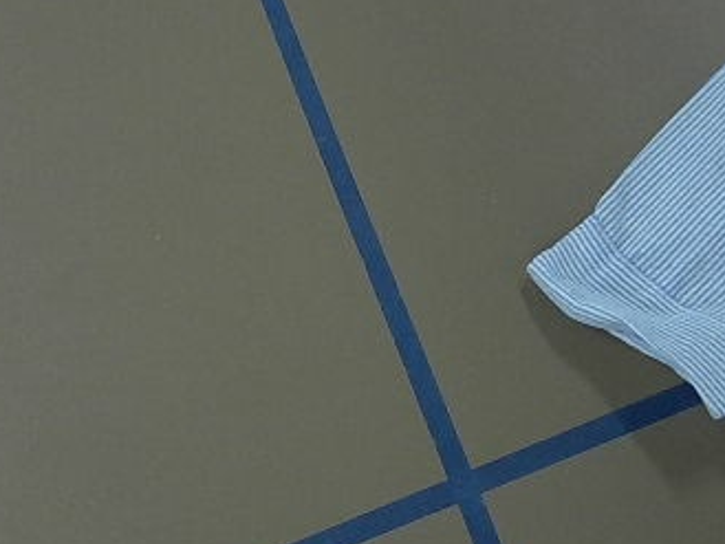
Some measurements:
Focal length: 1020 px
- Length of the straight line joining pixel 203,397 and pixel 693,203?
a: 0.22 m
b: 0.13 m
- a
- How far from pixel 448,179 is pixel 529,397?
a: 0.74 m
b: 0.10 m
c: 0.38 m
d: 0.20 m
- b
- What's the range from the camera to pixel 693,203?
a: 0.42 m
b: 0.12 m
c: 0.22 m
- a
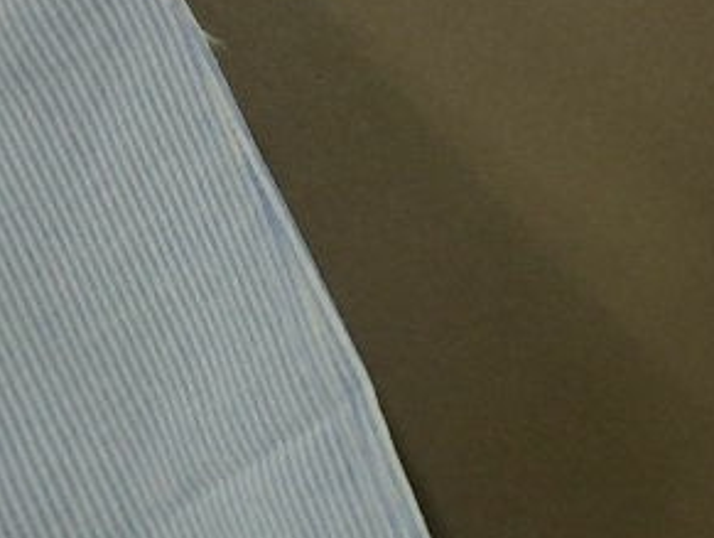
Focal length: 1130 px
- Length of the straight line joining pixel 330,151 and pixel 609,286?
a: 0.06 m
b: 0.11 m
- a
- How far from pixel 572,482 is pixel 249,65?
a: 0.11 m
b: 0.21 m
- a
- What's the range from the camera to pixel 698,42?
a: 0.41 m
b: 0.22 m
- b
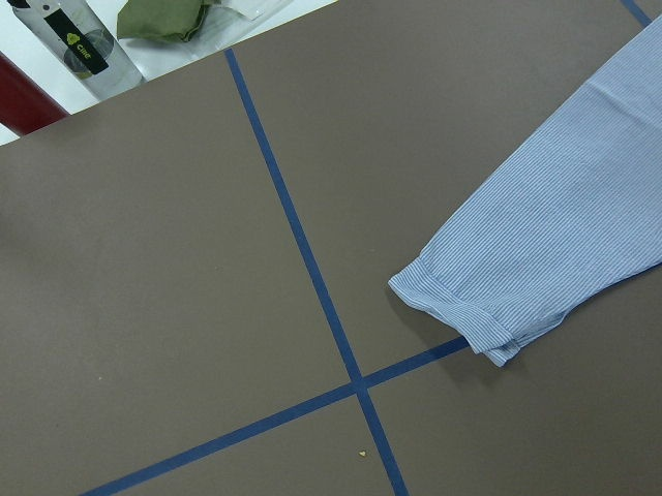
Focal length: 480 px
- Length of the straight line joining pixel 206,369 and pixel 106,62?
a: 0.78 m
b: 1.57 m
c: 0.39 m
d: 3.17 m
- c
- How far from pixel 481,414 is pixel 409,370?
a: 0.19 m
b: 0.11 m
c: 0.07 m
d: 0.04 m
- c
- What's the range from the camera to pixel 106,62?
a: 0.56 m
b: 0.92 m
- a
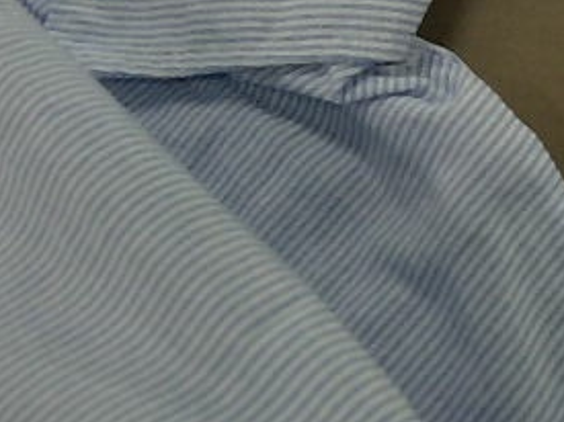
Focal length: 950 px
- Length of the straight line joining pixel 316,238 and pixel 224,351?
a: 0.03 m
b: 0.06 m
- b
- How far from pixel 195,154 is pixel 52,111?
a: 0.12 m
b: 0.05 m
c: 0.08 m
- b
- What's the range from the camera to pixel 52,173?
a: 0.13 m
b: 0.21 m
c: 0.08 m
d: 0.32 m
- b
